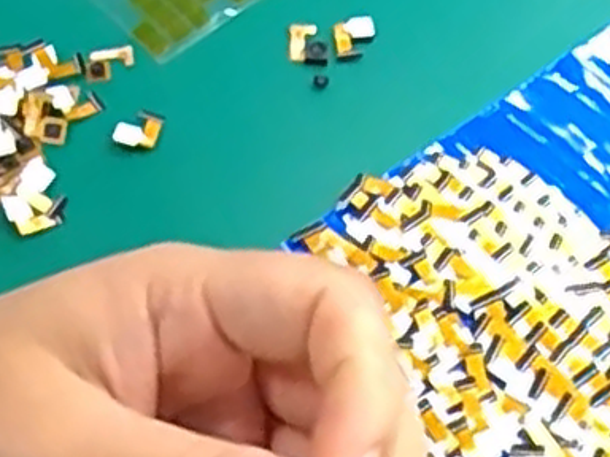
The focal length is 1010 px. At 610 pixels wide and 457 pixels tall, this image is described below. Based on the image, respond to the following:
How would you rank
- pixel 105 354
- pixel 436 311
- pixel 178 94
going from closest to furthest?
pixel 105 354, pixel 436 311, pixel 178 94

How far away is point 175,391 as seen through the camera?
0.194 meters

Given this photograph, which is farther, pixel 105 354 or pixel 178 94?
pixel 178 94

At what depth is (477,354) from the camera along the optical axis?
1.025ft

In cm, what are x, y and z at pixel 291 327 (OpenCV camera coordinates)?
(-0.3, 1.7, 18.1)

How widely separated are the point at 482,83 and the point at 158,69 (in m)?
0.119

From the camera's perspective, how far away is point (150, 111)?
0.351 meters

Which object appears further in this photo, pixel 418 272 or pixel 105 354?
pixel 418 272

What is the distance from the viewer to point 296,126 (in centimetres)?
35.8

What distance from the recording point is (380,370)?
173 millimetres

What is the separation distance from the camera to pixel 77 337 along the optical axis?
7.34 inches

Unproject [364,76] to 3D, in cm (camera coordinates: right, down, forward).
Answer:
(2.2, -5.6, 37.0)

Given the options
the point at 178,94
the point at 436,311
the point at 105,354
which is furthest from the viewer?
the point at 178,94

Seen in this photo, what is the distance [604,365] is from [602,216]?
0.176 feet

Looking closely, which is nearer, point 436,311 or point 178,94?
point 436,311

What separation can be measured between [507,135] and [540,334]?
7.5cm

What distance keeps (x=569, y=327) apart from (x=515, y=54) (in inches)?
4.40

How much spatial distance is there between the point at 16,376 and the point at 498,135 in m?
0.221

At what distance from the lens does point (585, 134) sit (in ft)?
1.180

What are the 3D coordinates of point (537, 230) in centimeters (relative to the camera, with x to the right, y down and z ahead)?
(7.5, 0.0, 33.6)

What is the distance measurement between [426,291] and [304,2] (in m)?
0.128

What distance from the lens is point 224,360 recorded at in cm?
19.5

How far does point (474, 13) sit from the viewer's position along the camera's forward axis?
38.8 centimetres
